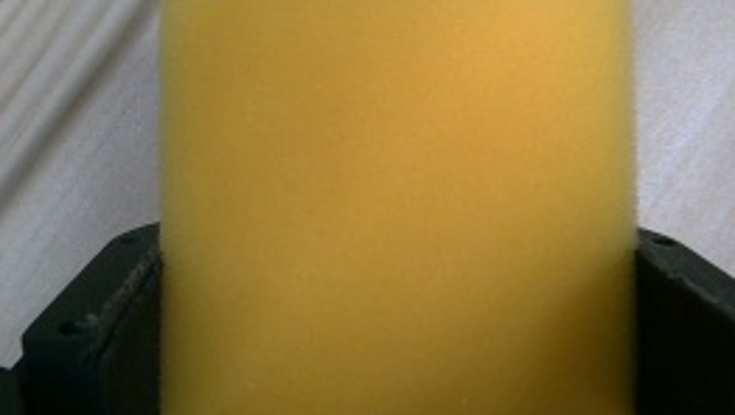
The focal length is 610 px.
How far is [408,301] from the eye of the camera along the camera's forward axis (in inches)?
3.26

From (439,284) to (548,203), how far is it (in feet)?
0.061

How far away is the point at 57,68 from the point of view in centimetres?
12.3

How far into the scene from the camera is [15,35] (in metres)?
0.123

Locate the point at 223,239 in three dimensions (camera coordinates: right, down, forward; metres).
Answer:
(-0.020, 0.004, 0.083)

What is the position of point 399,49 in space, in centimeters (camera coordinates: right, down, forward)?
(0.4, -2.1, 8.3)

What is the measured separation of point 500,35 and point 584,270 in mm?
34

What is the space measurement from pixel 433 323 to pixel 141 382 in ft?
0.128

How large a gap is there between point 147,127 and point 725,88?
122 millimetres

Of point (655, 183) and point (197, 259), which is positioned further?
point (655, 183)

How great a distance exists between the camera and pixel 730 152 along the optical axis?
13.2 cm

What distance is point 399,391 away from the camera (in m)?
0.082

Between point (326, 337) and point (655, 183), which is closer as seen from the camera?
point (326, 337)

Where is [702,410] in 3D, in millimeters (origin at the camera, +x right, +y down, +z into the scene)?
(39, 24, 73)

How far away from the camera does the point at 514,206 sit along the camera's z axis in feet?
0.275

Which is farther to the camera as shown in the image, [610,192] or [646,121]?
[646,121]

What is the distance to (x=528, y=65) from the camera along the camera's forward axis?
3.35 inches

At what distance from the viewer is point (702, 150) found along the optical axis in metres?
0.131

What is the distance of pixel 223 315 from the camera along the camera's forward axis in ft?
0.271

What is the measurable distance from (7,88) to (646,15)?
0.135 meters
